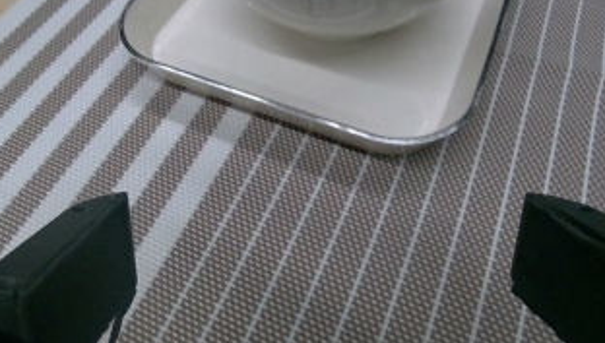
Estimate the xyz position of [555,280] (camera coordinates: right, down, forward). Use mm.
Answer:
(47, 20, 80)

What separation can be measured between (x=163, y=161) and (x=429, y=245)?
0.104 metres

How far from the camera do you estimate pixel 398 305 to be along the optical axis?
0.446ft

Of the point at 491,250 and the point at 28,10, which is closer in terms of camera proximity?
the point at 491,250

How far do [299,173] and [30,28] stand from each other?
16.0cm

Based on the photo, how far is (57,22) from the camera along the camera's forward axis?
8.17 inches

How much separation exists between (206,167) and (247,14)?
8.7 cm

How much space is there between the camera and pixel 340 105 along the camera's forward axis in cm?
17.6

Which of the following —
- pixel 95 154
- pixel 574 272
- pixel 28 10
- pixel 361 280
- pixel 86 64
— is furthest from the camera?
pixel 28 10

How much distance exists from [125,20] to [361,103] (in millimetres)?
107

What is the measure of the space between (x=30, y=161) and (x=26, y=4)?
4.06 inches

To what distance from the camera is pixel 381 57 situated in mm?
189

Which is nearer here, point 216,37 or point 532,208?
point 532,208

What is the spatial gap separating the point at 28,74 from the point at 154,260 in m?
0.116

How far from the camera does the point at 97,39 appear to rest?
7.90 inches

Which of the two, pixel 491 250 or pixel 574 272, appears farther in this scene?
pixel 491 250

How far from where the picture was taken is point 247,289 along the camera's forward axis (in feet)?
0.455

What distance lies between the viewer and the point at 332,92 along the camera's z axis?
18.0 centimetres

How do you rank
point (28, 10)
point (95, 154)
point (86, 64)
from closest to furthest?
point (95, 154) < point (86, 64) < point (28, 10)

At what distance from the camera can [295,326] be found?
13.3 cm

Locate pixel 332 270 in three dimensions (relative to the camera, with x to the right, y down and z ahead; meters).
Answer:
(0.010, 0.033, 0.142)

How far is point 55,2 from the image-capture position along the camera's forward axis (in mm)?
215

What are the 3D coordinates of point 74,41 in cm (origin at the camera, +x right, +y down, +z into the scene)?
(-11.1, -6.3, 20.0)
